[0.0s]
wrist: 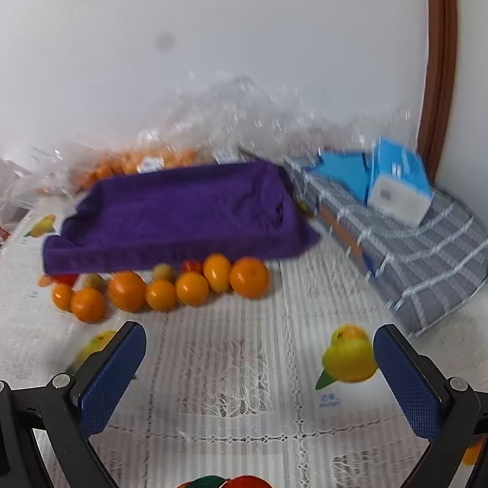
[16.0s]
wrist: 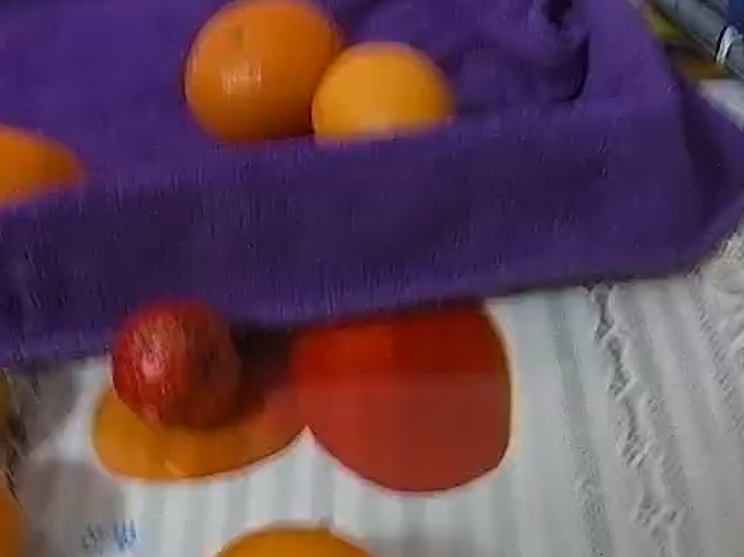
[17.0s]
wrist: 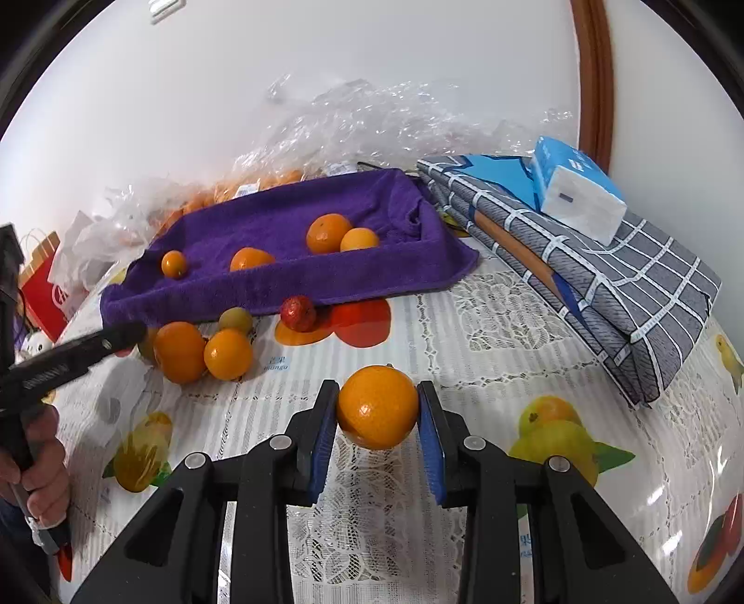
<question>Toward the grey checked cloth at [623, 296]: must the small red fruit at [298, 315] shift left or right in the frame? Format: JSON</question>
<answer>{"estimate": "right"}</answer>
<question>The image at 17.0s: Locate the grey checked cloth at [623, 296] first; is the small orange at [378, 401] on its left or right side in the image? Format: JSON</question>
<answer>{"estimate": "left"}</answer>
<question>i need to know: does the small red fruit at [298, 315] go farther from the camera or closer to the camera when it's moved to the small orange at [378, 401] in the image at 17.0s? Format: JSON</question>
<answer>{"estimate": "closer"}</answer>
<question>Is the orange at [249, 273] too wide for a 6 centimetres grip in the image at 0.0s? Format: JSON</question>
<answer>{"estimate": false}</answer>
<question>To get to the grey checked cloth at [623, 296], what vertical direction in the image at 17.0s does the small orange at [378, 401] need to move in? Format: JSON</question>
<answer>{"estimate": "up"}</answer>
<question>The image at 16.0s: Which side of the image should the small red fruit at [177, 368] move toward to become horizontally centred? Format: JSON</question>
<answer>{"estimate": "right"}</answer>
